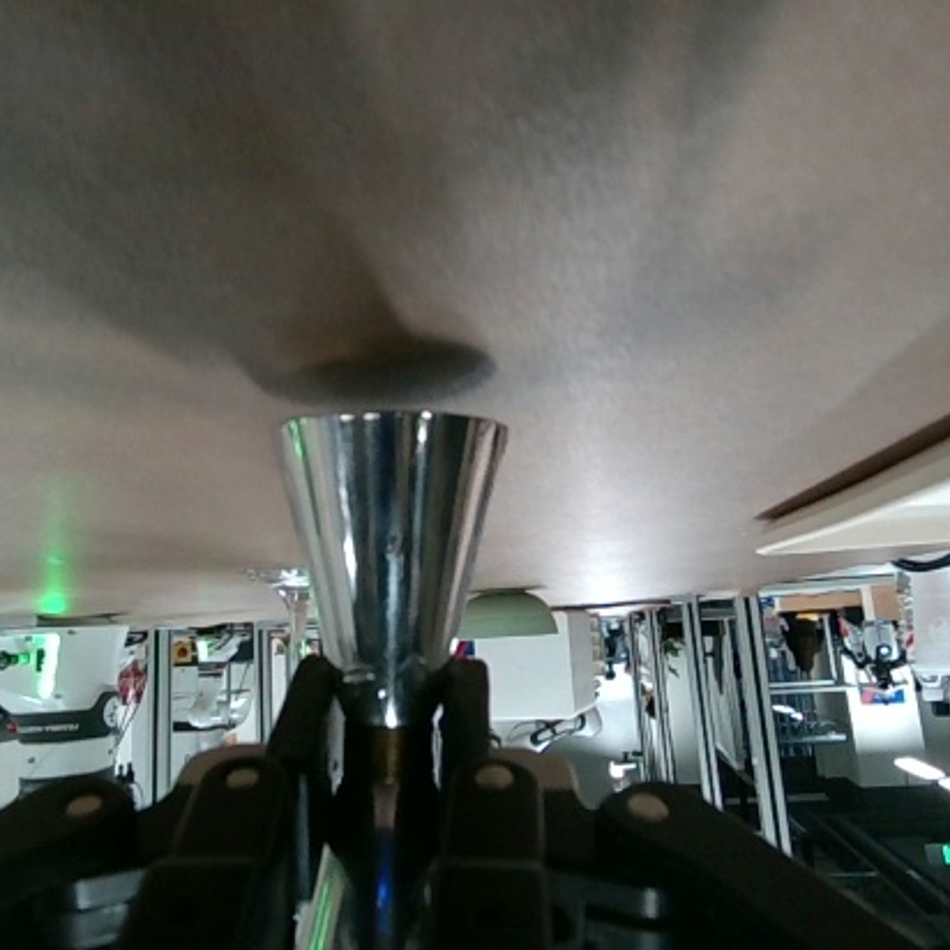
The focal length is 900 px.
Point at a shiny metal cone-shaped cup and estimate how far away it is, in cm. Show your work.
Position in the image: (388, 487)
Edge pixels: (392, 414), (403, 725)
Apparent span = √((403 - 392)² + (725 - 414)²) = 311 px
Physical span ≈ 4.8 cm
Distance = focal length · physical span / apparent span = 900 · 4.8 / 311 = 13.9 cm
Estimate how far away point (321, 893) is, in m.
0.131
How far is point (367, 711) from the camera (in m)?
0.139
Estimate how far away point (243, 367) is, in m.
0.141
